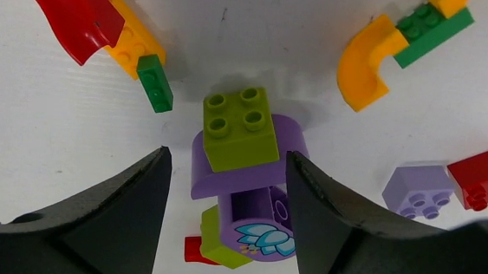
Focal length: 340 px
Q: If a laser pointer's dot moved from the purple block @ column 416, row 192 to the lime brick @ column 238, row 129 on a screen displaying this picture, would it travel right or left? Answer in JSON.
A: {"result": "left"}
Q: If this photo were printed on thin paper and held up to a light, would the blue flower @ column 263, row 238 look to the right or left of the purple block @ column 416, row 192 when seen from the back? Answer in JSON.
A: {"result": "right"}
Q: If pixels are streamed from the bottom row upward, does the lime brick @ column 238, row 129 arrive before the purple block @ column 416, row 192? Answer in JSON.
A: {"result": "no"}
